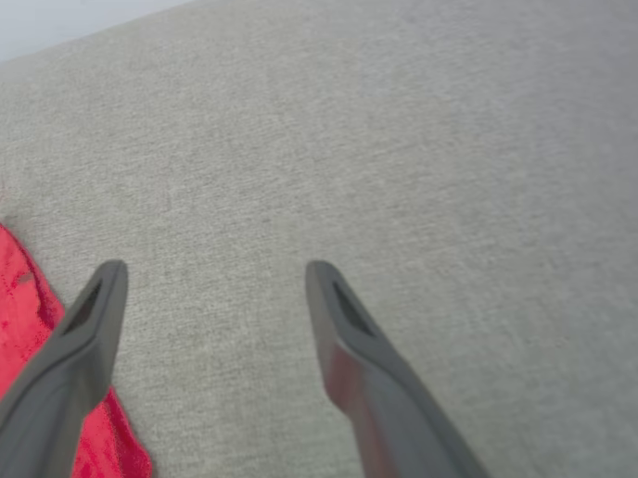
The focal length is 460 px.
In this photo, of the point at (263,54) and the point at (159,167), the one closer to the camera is the point at (159,167).
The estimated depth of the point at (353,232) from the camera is 8.2in.
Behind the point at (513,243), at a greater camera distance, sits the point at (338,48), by 3.4in.
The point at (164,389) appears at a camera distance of 6.6in.
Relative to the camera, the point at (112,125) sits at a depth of 10.2in.
